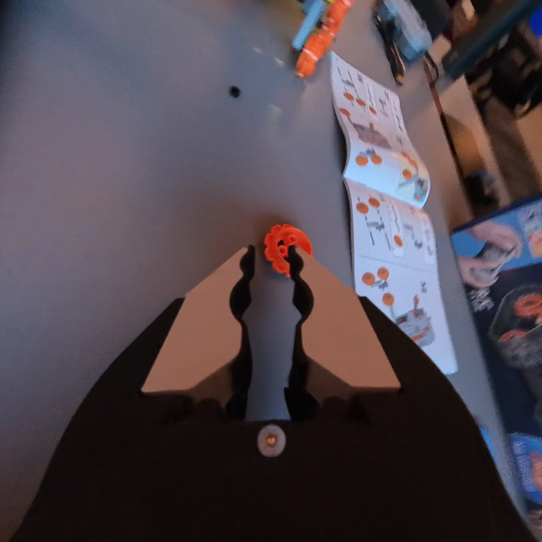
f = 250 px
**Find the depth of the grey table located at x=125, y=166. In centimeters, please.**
approx. 15.1 centimeters

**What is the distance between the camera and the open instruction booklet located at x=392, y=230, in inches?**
approx. 9.6 inches

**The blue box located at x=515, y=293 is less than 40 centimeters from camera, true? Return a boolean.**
true

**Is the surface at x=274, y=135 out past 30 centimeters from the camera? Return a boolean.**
false

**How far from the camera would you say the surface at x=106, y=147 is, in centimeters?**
approx. 14.9 centimeters

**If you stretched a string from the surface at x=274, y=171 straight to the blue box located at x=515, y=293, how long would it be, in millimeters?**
approx. 273 millimeters

